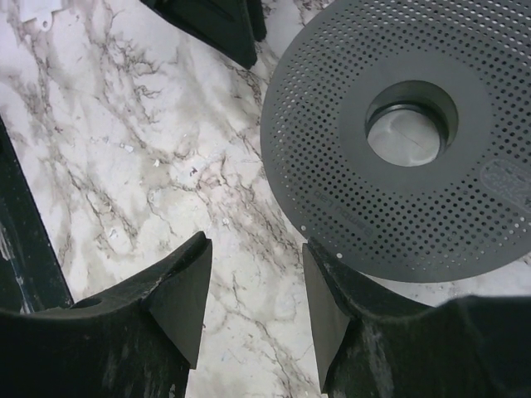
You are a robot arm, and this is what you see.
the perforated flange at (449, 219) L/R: Right
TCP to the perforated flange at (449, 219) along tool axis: 1.4in
